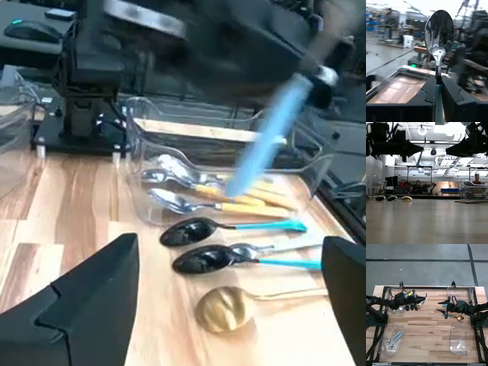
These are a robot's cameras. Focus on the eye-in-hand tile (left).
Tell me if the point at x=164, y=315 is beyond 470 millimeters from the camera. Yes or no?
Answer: no
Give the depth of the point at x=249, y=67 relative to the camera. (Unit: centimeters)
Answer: 22.2 centimeters
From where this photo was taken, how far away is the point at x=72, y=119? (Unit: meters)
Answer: 0.599 meters
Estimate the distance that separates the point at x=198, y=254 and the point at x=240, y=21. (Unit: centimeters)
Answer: 25.6 centimeters
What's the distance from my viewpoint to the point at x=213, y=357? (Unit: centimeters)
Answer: 32.4 centimeters
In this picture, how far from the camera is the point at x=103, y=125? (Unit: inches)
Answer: 25.2 inches
